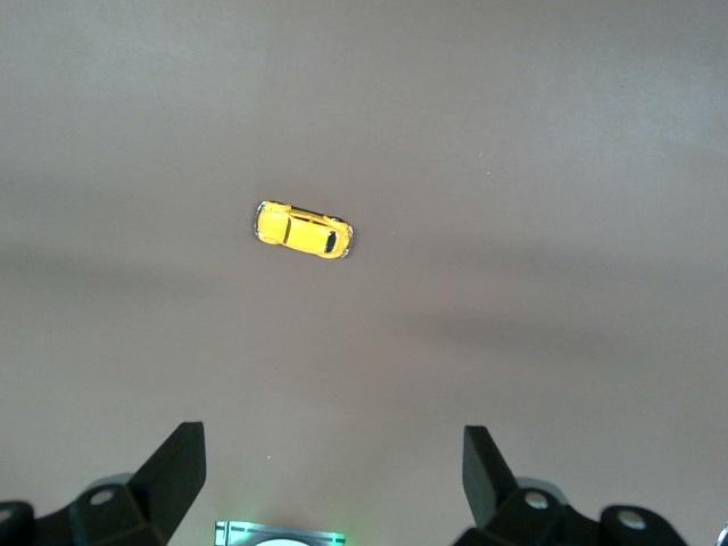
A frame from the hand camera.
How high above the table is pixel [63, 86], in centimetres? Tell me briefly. Measured up from the table, pixel [63, 86] is at 0.0 cm.
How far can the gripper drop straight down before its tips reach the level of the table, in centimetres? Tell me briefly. The tool tip's height over the table is 37.0 cm.
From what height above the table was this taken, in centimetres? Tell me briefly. The camera is 50.9 cm above the table.
